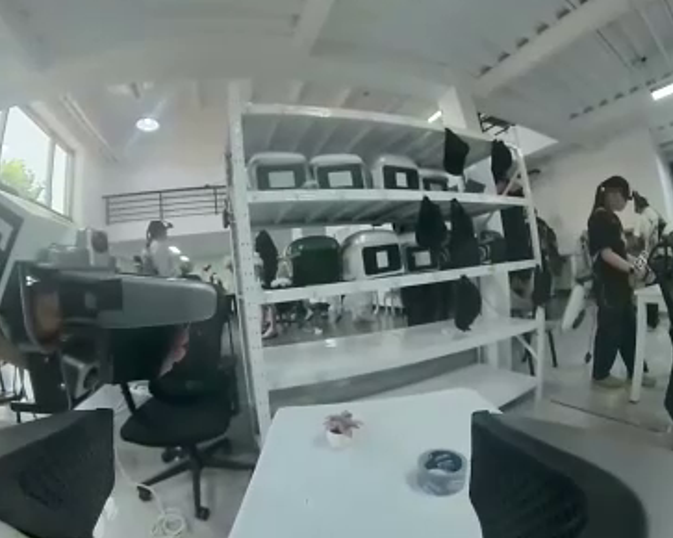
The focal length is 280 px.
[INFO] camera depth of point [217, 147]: 18.6 feet.
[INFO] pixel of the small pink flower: [342, 427]
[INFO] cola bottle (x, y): Not in the image.
